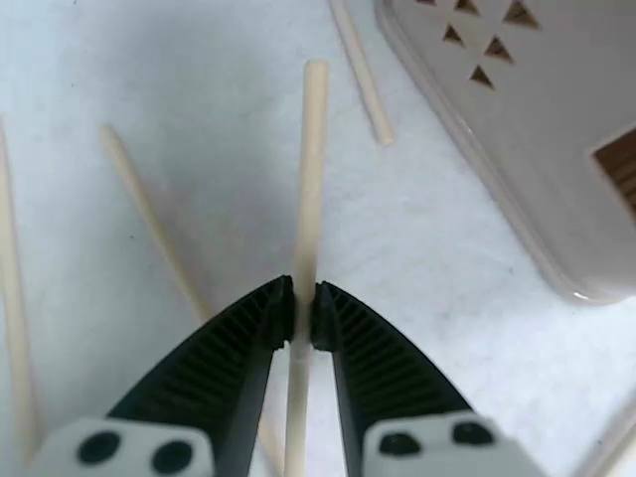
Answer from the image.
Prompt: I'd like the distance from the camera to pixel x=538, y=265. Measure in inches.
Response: The range from the camera to pixel x=538, y=265 is 6.4 inches.

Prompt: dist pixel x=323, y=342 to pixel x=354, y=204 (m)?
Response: The Euclidean distance from pixel x=323, y=342 to pixel x=354, y=204 measures 0.064 meters.

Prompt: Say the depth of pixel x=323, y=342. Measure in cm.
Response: The depth of pixel x=323, y=342 is 12.2 centimeters.

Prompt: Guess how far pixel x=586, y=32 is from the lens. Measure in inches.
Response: From the viewpoint of this photo, pixel x=586, y=32 is 3.5 inches away.

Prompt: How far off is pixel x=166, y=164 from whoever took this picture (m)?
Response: From where the picture was taken, pixel x=166, y=164 is about 0.175 meters away.

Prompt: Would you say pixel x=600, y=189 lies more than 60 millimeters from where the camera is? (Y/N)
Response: Y

